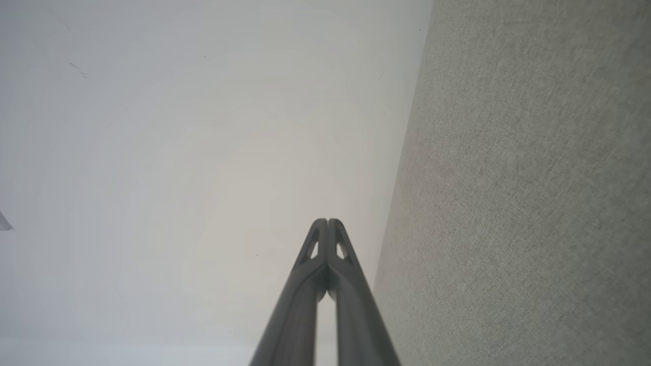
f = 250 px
| the spot at [541, 44] observed depth | 137 mm |
| proximity winner the spot at [457, 291] vs the spot at [555, 112] | the spot at [555, 112] |
| the spot at [581, 157] distance to camera | 116 mm |
| measured distance the spot at [535, 69] to the spot at [537, 33] | 20 mm |
| d(the spot at [581, 157], the spot at [541, 44]) | 69 mm |
| the spot at [555, 112] ↔ the spot at [457, 291] distance | 158 mm |
| range to the spot at [535, 69] | 141 mm |
